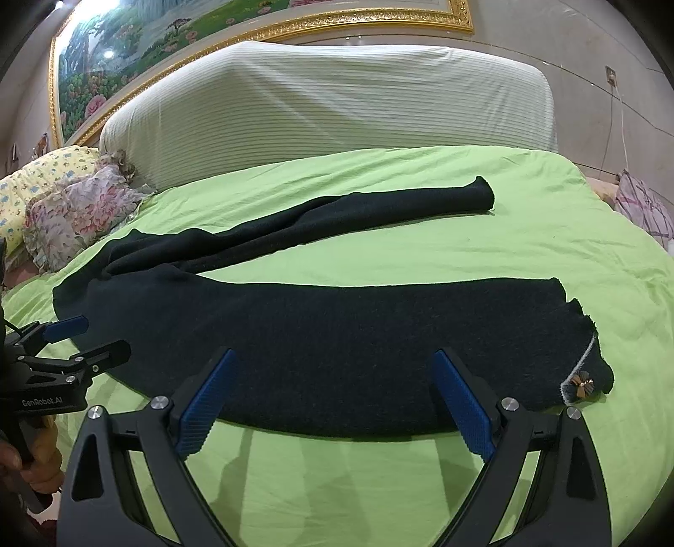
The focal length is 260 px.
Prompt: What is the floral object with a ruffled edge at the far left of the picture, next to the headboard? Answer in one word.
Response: Pillow

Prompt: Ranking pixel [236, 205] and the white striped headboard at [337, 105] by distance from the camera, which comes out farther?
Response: white striped headboard at [337, 105]

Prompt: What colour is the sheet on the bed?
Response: Light green.

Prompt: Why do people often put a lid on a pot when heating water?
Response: A lid keeps the heat in, so the water boils faster.

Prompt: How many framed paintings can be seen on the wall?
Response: There is one framed painting on the wall.

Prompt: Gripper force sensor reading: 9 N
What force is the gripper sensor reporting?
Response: The gripper sensor is reporting a force of 9 N.

